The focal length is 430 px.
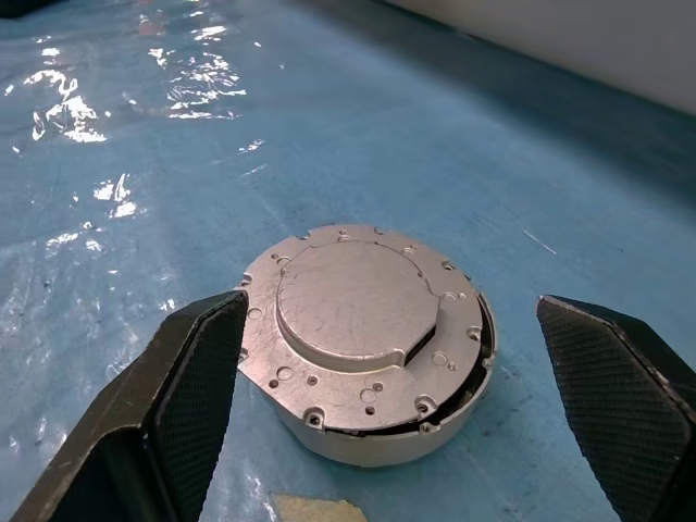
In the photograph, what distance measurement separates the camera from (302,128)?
13.67 inches

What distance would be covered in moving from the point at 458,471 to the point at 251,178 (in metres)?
0.22

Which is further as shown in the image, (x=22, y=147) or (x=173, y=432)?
(x=22, y=147)

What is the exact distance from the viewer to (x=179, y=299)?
0.717ft

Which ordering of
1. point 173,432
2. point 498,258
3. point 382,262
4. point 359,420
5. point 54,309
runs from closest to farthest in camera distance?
point 173,432
point 359,420
point 382,262
point 54,309
point 498,258

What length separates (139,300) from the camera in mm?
218

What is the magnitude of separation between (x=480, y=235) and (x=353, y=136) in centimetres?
13.7

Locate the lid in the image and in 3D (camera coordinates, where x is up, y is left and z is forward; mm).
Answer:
(353, 308), at (-15, -4, 150)

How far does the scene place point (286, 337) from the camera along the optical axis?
0.480 feet

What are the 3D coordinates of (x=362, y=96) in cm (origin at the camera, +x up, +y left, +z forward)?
(15.5, -1.8, 39.1)

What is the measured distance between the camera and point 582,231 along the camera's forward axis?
0.27 m

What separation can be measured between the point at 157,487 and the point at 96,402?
1.5 cm

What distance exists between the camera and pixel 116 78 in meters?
0.41

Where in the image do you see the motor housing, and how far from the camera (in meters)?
(370, 360), 0.136 meters

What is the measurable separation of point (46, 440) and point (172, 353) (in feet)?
0.47

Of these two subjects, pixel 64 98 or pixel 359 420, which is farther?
pixel 64 98

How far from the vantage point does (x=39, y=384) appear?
0.602 ft

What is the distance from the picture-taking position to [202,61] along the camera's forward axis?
1.442 feet

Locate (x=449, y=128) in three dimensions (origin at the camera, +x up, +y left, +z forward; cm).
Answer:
(11.3, -8.9, 35.4)
